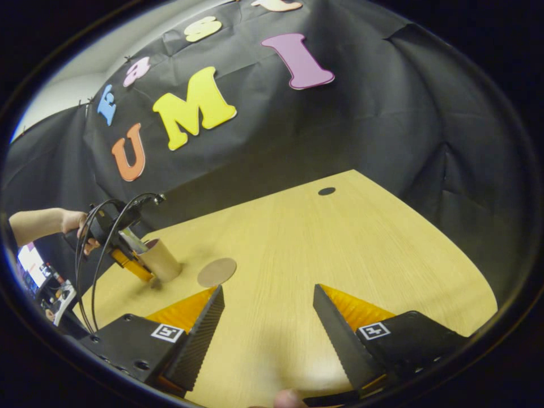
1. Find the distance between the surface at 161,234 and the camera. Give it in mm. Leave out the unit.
788
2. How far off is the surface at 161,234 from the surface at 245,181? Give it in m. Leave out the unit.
0.544
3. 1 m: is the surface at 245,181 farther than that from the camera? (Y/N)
N.
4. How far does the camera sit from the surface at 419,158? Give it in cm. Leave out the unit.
45.4
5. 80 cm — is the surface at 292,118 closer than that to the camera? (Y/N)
Y.
